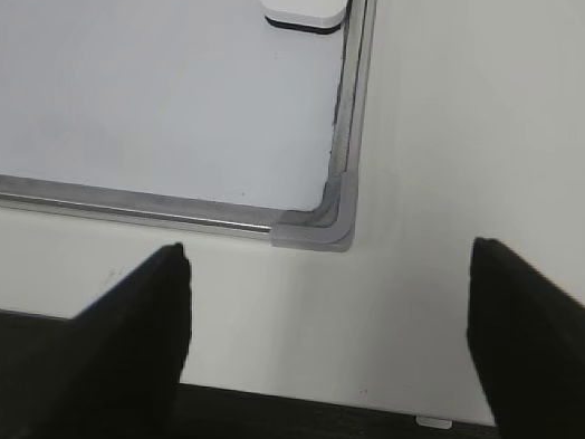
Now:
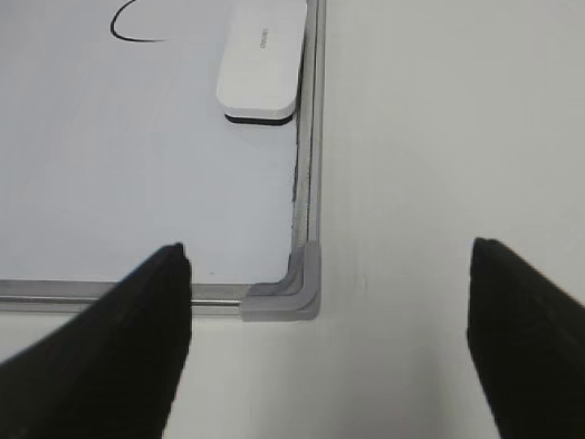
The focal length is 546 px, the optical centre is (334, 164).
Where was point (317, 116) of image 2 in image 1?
[368, 28]
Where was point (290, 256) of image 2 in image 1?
[326, 184]
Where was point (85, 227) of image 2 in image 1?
[114, 131]
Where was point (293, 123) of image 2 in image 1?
[340, 33]
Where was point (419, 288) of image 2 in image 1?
[460, 232]
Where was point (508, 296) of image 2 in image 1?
on the gripper
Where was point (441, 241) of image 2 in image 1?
[490, 183]
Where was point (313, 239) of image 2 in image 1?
[351, 169]
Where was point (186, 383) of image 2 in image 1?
[212, 303]
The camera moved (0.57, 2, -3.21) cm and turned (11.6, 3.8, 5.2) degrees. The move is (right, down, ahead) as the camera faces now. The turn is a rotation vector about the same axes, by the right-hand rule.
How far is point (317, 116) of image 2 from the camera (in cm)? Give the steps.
Same point in image 1: (368, 28)
Lens distortion: small
With the camera's turn undone = (368, 28) rotated by (-11.6, -3.8, -5.2) degrees = (324, 140)
Disparity in y = 140 - 116 = 24 px
Pixels from centre = 140 - 164 = -24 px
Depth = (focal length · move down - pixels from centre · move ahead) / disparity = (546 · 2 - (-24) · (-3.21)) / 24 = (1092 - 77.04) / 24 = 1014.96 / 24 = 42.3 cm
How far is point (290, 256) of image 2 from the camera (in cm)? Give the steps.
Same point in image 1: (326, 184)
Lens distortion: small
With the camera's turn undone = (326, 184) rotated by (-11.6, -3.8, -5.2) degrees = (296, 300)
Disparity in y = 300 - 256 = 44 px
Pixels from centre = 300 - 164 = 136 px
Depth = (focal length · move down - pixels from centre · move ahead) / disparity = (546 · 2 - 136 · (-3.21)) / 44 = (1092 - (-436.56)) / 44 = 1528.56 / 44 = 34.7 cm
